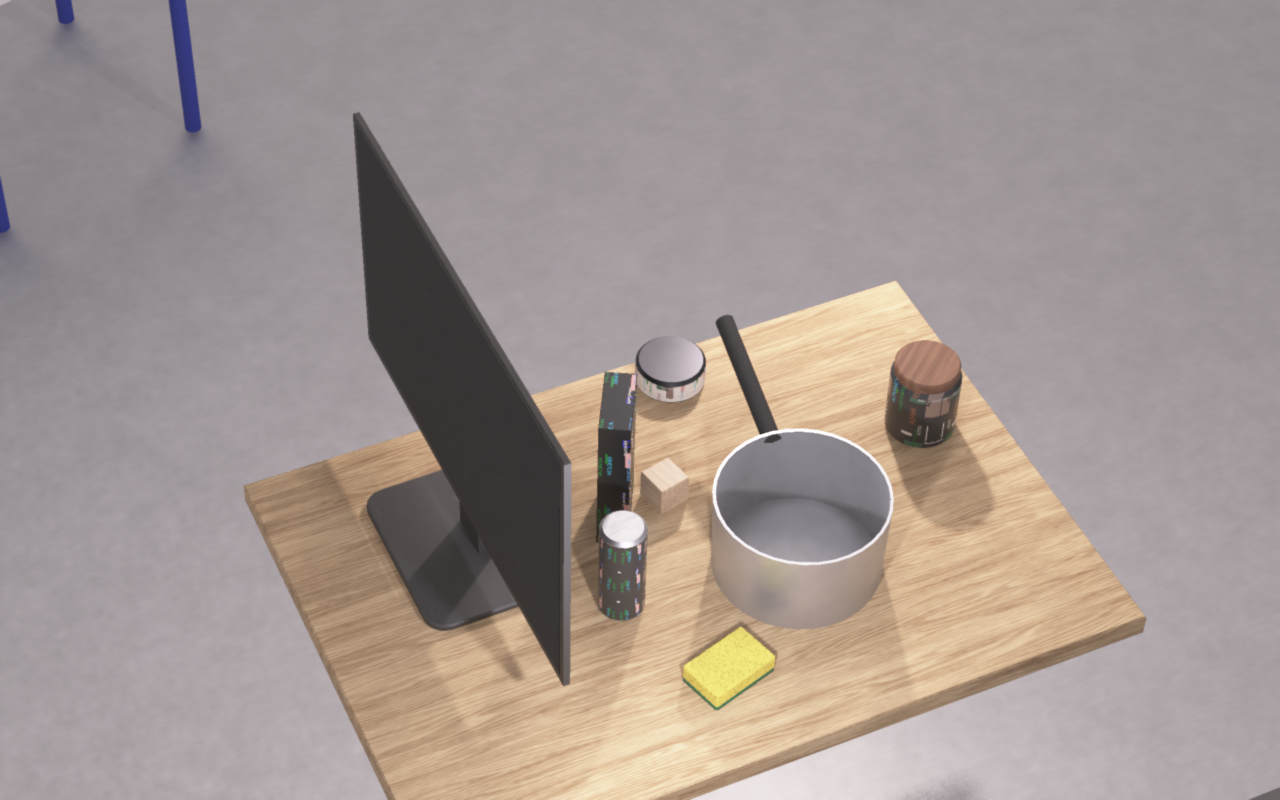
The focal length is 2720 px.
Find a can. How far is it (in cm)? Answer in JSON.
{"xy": [670, 369], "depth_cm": 324.9}
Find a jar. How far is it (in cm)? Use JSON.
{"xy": [923, 394], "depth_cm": 315.2}
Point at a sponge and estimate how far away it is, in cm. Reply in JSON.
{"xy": [728, 668], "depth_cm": 295.3}
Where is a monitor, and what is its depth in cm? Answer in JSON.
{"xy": [473, 428], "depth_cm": 289.1}
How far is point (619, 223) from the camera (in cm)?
446.7
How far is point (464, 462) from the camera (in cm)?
297.1
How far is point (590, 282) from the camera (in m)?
4.37
